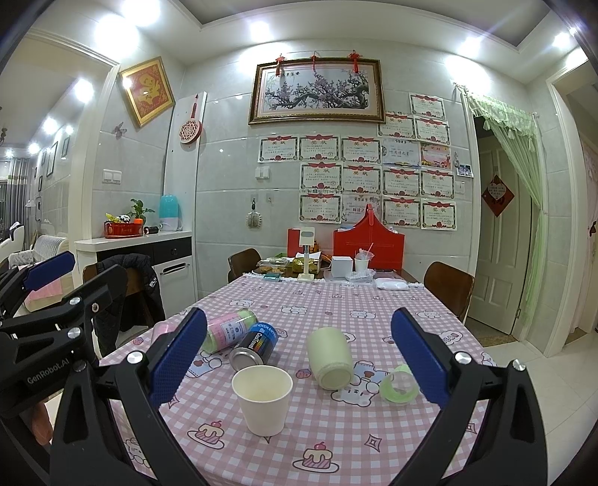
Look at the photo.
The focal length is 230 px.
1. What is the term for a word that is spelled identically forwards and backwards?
Such a word is called a palindrome.
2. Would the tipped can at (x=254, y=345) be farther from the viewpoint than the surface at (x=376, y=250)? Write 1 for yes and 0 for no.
0
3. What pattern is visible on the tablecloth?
The tablecloth bears a pink and white checked pattern with cartoon-like illustrations, including cakes.
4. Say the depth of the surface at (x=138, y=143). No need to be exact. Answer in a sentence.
Its depth is about 1.3m.
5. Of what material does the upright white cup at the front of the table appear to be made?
The upright white cup appears to be made of paper.
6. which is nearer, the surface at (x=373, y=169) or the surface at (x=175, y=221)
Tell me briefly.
The surface at (x=373, y=169), by the look of it.
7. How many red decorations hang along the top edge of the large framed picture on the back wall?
Three red decorations hang along the top edge of the framed picture.
